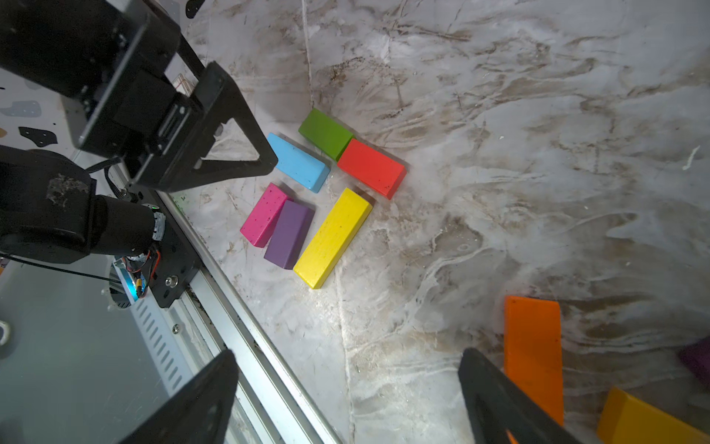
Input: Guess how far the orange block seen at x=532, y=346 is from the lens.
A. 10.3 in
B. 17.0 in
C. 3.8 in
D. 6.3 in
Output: D
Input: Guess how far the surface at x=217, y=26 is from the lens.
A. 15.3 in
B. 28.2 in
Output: A
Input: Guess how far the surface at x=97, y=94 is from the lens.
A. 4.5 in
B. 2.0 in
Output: A
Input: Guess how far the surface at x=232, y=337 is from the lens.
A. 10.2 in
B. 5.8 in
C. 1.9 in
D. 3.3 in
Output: A
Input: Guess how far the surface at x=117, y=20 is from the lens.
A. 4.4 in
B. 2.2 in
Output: A
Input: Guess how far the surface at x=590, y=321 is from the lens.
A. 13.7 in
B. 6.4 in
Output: B
